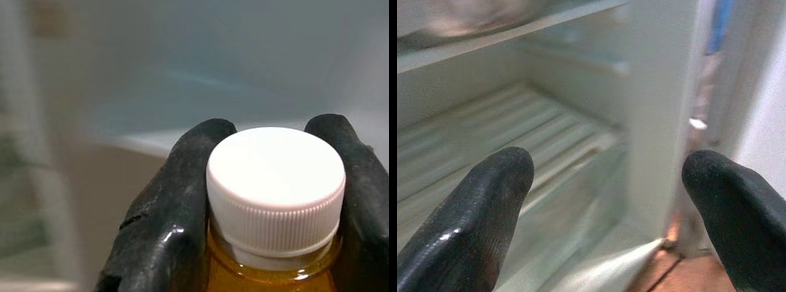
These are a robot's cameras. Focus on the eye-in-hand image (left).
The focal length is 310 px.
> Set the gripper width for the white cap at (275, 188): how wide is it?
26 mm.
